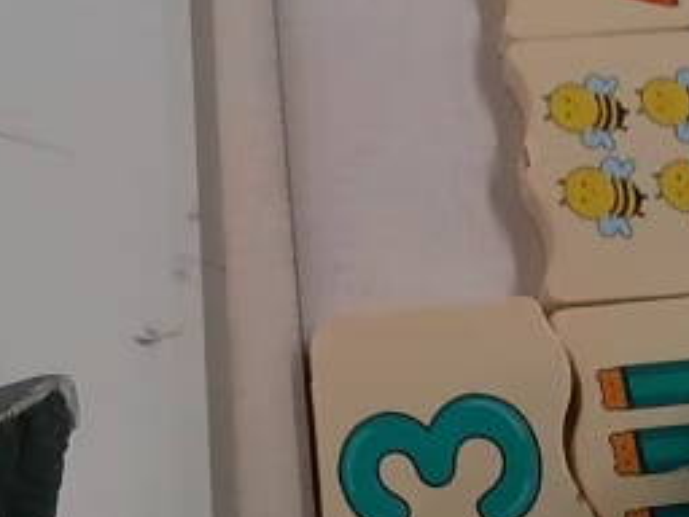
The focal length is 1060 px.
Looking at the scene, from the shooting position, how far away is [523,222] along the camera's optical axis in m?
0.126

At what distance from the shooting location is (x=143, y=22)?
0.141m

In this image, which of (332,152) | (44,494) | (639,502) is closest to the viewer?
(44,494)

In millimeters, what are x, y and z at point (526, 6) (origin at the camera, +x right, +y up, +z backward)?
(23, 32, -138)

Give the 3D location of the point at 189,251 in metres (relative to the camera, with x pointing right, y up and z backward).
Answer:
(-0.019, 0.001, -0.127)

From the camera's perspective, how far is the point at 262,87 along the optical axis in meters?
0.136

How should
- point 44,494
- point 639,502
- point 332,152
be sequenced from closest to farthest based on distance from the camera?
1. point 44,494
2. point 639,502
3. point 332,152

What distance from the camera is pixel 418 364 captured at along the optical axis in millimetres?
118

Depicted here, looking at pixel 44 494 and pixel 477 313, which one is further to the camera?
pixel 477 313

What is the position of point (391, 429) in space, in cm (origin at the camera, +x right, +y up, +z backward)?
(0.5, -1.9, -11.5)

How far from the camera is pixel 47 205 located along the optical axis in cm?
13.0

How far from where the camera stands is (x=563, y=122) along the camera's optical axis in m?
0.131

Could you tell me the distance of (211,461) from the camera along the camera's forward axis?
0.116 metres

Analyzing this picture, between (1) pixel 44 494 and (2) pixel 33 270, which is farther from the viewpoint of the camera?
(2) pixel 33 270

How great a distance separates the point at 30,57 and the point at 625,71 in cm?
7.6

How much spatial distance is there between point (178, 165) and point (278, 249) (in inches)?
0.69

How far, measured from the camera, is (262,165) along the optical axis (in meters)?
0.131

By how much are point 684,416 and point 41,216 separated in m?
0.079

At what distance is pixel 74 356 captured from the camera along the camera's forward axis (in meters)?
0.122

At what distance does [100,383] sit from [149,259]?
16 millimetres

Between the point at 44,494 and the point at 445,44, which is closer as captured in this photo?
the point at 44,494

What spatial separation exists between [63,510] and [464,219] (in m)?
0.056
